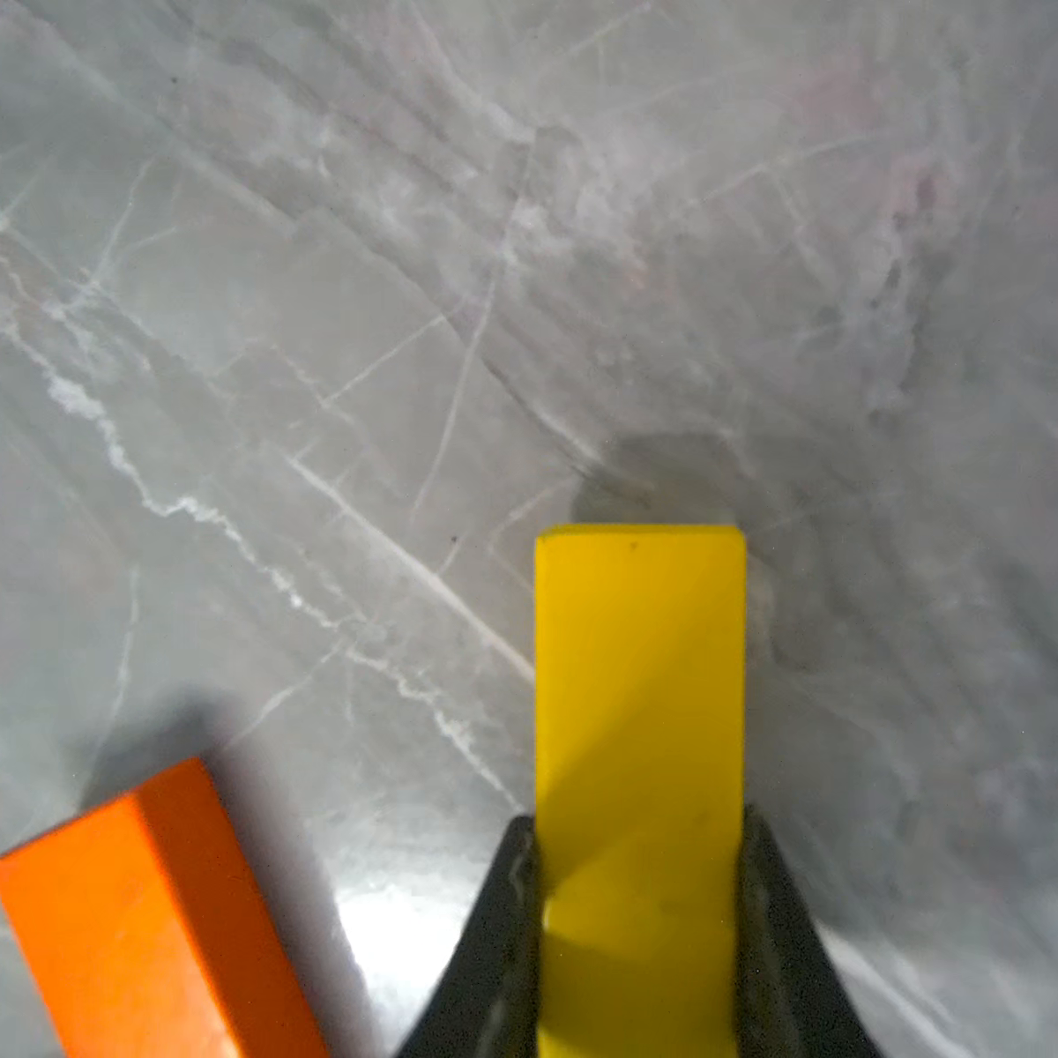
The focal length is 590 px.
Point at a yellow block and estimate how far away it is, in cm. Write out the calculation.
Pixel: (637, 589)
Opposite edges: (537, 791), (741, 791)
Apparent size = 741 - 537 = 204 px
Actual size ≈ 2.9 cm
Depth = focal length · actual size / apparent size = 590 · 2.9 / 204 = 8.4 cm
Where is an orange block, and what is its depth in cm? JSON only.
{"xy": [132, 901], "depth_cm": 9.6}
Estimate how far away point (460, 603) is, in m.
0.10
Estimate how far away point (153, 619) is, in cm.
10.9
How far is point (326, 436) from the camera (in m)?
0.11
